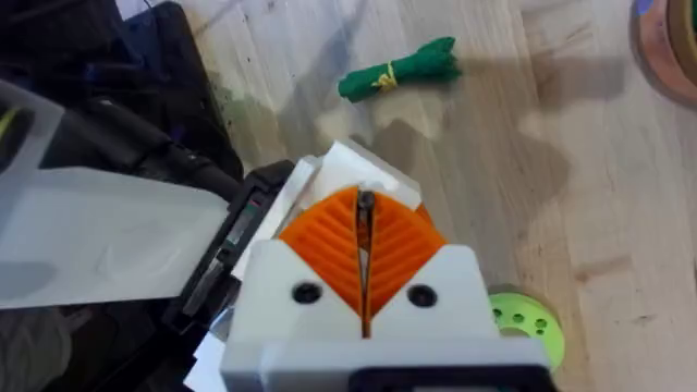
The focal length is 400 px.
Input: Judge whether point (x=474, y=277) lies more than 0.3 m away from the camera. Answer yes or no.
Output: no
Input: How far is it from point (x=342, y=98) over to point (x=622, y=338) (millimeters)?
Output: Roughly 332 mm.
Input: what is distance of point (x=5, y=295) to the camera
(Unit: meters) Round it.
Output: I'd say 0.14 m.
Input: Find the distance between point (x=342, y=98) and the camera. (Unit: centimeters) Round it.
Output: 37 cm or so.
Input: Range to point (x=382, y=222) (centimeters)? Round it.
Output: 16 cm, roughly.
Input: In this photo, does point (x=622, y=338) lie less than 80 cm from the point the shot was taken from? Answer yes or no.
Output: yes
